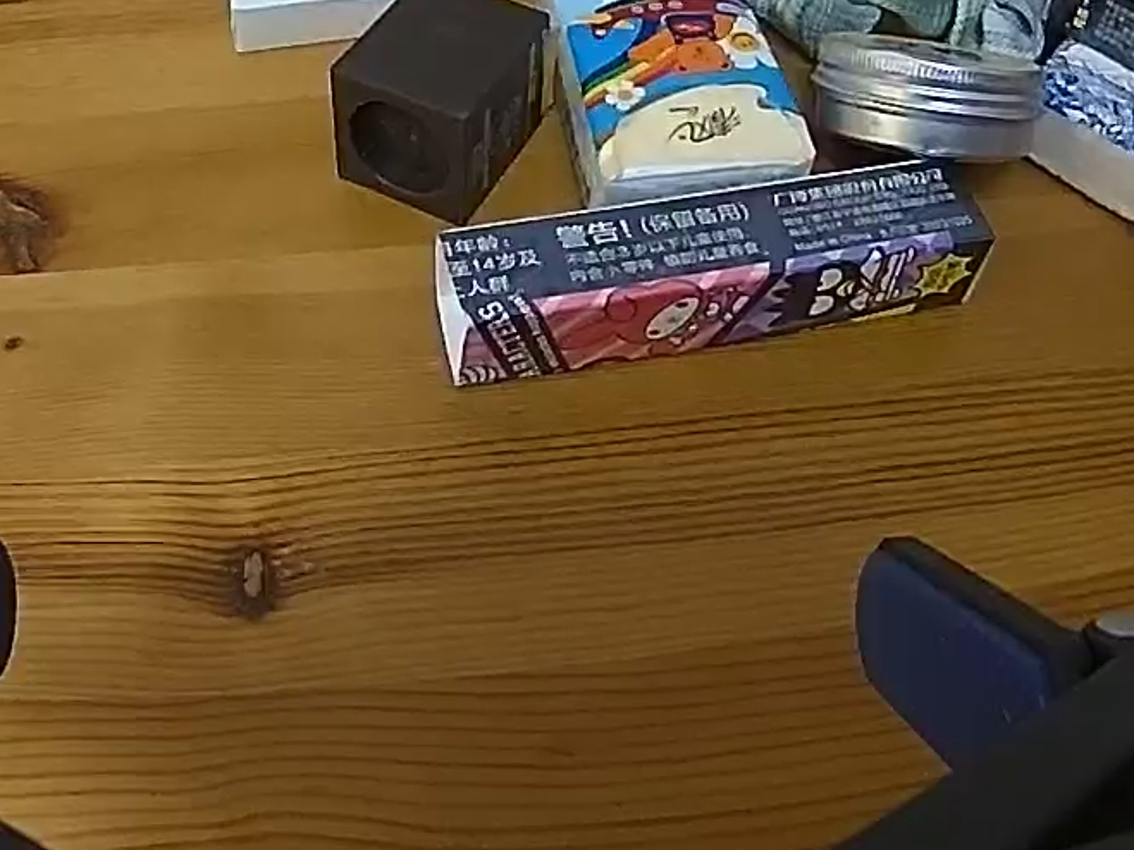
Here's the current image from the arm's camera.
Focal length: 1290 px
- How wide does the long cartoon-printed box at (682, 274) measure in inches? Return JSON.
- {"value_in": 1.2}
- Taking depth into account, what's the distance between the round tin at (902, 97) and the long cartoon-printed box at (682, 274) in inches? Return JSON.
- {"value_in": 2.5}
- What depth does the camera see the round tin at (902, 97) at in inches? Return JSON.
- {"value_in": 10.0}
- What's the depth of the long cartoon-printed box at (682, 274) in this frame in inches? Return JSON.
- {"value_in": 9.3}
